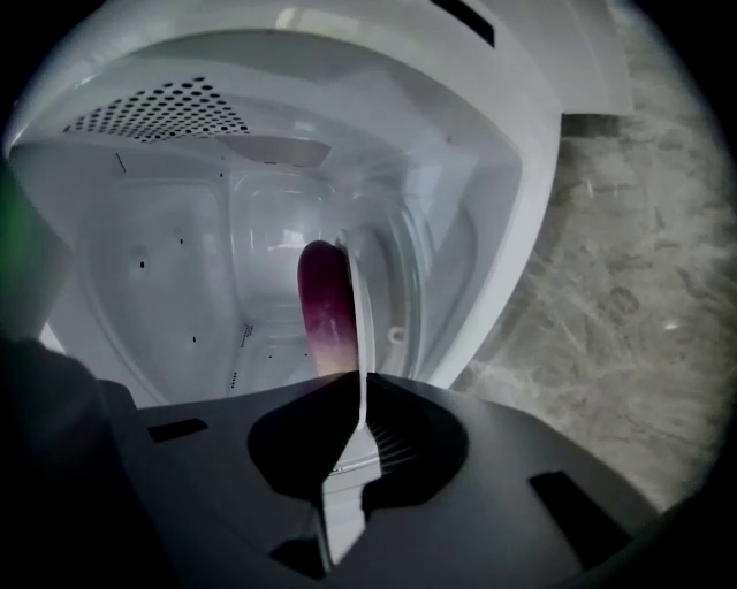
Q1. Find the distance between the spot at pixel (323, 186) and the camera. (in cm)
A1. 22.9

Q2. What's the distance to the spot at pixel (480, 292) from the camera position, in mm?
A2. 63

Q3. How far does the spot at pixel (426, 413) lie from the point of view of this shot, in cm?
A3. 6.2

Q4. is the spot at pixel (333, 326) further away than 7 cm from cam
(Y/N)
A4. Y

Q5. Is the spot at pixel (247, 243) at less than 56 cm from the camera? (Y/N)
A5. Y

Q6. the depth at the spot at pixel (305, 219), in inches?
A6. 10.1

